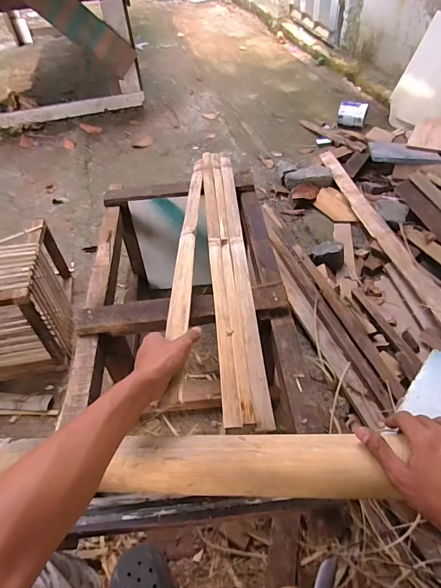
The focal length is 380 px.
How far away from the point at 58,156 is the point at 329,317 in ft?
5.414

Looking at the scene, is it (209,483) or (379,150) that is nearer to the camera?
(209,483)

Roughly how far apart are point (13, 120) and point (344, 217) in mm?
1945

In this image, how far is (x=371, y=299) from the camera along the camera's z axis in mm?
1155

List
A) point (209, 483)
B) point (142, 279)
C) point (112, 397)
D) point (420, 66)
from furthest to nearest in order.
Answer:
point (420, 66), point (142, 279), point (209, 483), point (112, 397)

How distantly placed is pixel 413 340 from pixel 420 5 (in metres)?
1.607

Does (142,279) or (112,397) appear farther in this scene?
(142,279)

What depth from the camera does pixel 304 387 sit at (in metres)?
0.620

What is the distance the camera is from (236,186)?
1.018 meters

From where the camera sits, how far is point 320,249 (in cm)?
125.7

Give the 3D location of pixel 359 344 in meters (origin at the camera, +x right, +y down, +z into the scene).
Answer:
(0.363, 0.132, 0.985)

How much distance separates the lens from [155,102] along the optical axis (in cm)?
234.4

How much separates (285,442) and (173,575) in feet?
1.696

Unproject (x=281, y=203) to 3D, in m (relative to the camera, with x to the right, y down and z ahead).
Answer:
(0.243, -0.363, 1.519)

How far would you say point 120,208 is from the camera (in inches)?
40.41

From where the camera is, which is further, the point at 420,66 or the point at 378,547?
the point at 420,66

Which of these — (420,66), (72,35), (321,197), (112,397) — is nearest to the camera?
(112,397)

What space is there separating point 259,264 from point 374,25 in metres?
1.956

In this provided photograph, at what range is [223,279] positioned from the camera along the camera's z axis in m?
0.763

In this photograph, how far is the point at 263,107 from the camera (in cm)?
214.5

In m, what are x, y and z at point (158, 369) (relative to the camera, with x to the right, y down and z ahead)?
(-0.078, 0.096, 0.480)

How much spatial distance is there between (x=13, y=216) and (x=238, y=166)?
3.370ft

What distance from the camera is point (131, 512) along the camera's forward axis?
1.628 feet
